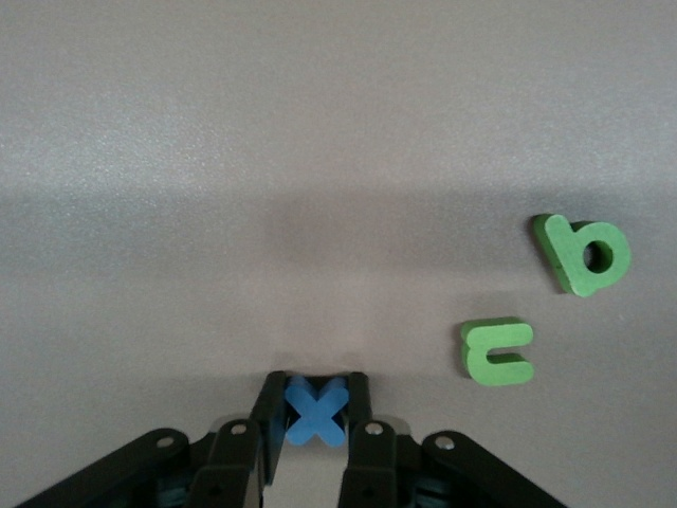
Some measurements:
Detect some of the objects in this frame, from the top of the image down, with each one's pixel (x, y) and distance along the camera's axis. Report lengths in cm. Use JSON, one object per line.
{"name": "green foam letter", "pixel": [564, 243], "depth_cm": 14.1}
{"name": "green foam letter", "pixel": [480, 337], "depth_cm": 14.6}

